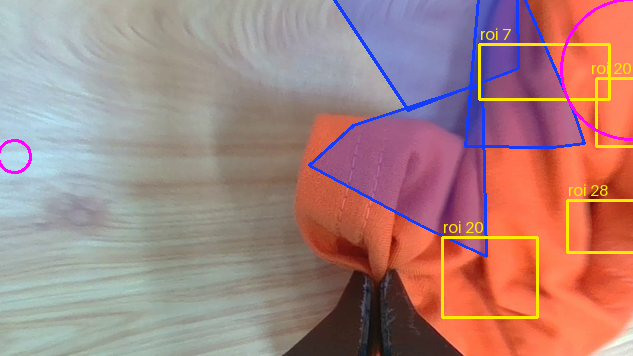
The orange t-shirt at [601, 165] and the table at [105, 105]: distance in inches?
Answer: Close to 6.2 inches.
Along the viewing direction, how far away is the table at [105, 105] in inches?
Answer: It's 5.9 inches away.
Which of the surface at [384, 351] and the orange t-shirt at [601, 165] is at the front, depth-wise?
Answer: It's the surface at [384, 351].
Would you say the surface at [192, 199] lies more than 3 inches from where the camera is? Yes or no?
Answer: Yes.
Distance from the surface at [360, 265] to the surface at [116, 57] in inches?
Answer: approx 3.4 inches
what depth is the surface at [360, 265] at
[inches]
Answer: Roughly 5.6 inches from the viewpoint.
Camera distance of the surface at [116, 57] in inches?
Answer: The surface at [116, 57] sits about 5.8 inches away.
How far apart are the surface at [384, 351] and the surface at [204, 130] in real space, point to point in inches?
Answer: My estimate is 3.8 inches.
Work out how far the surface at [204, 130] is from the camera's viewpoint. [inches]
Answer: About 6.2 inches.
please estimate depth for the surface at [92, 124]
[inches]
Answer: The surface at [92, 124] sits about 5.9 inches away.
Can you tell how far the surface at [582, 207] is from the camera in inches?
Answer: Estimated at 6.3 inches.
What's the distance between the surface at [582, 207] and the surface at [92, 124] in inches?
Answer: It's about 5.9 inches.
